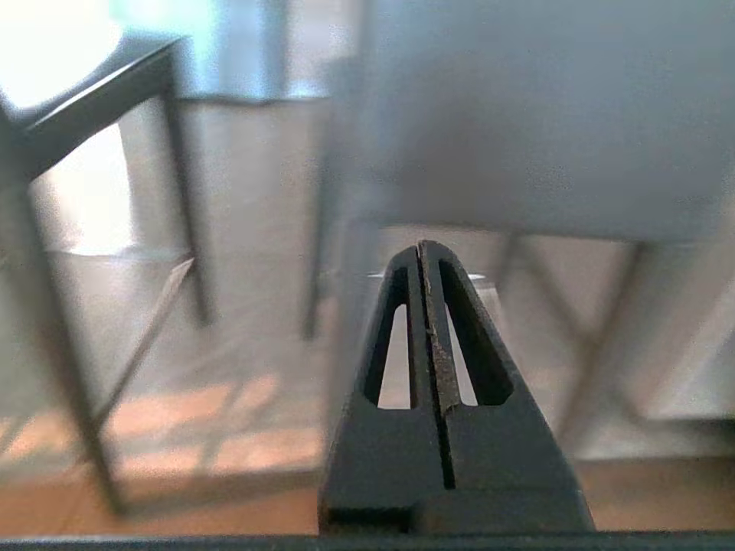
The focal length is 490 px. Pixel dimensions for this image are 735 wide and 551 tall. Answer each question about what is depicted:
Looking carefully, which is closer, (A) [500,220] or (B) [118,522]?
(A) [500,220]

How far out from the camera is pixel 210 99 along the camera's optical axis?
6.839 ft

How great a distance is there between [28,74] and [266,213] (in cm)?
91.6

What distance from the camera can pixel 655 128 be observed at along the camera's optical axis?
1.360 feet

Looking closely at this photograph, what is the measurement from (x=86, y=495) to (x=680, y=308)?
0.971 meters

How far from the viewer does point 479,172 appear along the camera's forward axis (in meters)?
0.427

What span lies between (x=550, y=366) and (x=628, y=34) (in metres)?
0.831

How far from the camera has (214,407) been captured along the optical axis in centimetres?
89.6

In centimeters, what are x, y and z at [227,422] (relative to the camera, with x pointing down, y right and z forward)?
(25.9, -24.4, 87.6)

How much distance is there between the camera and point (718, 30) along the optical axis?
0.369 m

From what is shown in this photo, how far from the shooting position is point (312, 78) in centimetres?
219.4

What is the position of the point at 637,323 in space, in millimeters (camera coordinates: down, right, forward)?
(55, 313, 558)

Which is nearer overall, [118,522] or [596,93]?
[596,93]

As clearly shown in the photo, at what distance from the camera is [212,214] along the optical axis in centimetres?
141.3

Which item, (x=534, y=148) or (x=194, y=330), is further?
(x=194, y=330)

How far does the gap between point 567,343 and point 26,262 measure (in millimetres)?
1048

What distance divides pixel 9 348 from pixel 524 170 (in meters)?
0.994

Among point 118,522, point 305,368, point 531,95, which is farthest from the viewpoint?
point 305,368

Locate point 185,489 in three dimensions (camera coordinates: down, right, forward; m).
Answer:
(0.334, -0.282, 0.773)

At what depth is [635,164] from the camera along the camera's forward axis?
0.434m

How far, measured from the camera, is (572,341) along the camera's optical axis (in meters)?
1.147

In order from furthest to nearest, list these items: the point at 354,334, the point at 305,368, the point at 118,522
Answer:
the point at 305,368, the point at 118,522, the point at 354,334

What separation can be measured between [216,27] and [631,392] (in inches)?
74.63
